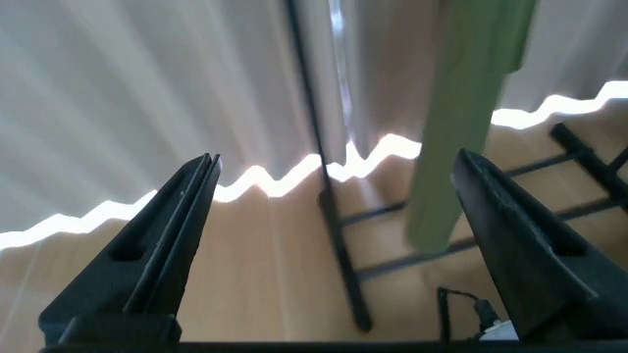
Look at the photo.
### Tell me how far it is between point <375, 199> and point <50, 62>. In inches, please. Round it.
33 in

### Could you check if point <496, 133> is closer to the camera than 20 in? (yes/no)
No

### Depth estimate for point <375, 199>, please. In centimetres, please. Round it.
98 cm

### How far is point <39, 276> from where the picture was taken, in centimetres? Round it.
106 cm

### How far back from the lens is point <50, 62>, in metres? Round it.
0.66 m

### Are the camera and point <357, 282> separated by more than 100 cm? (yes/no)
No

